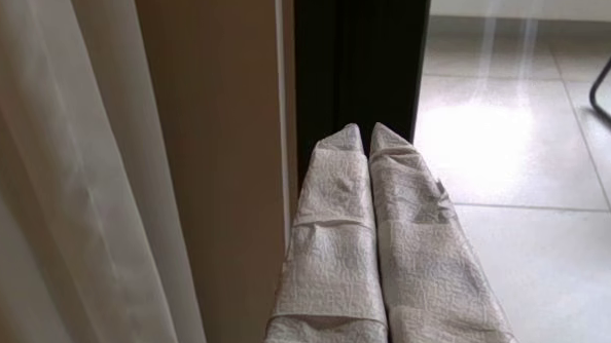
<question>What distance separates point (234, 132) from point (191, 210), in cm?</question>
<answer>9.7 centimetres</answer>
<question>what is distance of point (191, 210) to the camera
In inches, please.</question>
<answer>23.8 inches</answer>
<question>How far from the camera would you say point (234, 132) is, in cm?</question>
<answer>54.8 centimetres</answer>
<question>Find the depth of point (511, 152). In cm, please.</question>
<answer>175.5 centimetres</answer>
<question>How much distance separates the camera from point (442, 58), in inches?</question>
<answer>80.5 inches</answer>
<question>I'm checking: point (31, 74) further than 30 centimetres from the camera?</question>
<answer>yes</answer>
